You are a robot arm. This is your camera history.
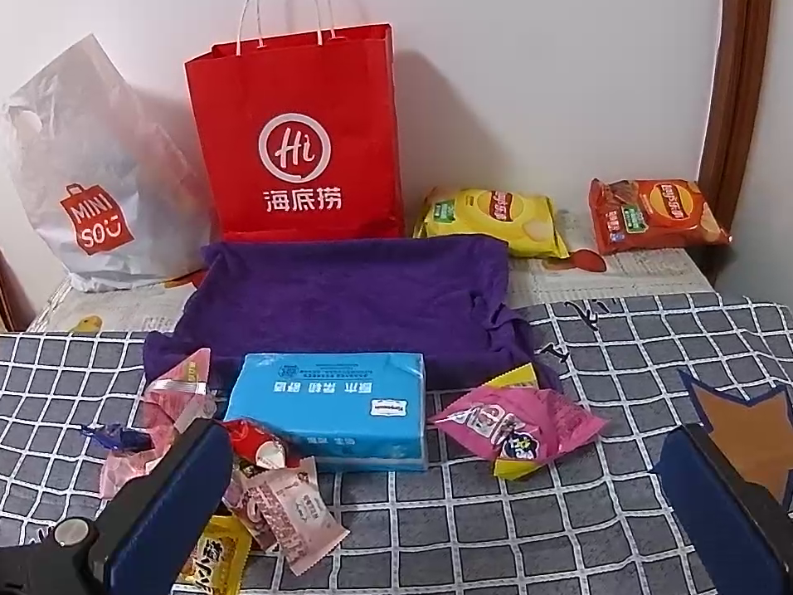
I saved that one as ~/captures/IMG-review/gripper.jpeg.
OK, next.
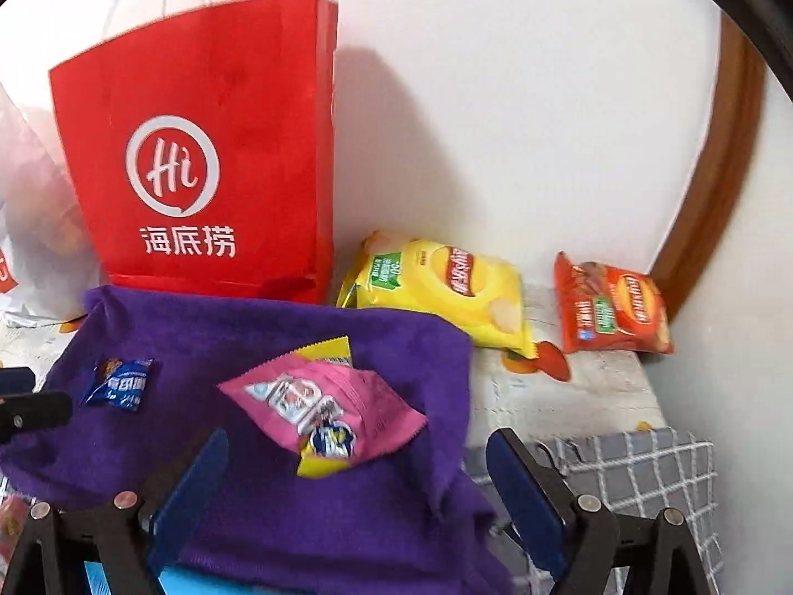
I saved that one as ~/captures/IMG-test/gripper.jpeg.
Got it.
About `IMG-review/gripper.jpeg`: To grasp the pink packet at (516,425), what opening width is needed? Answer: About 0.057 meters, judging by the image.
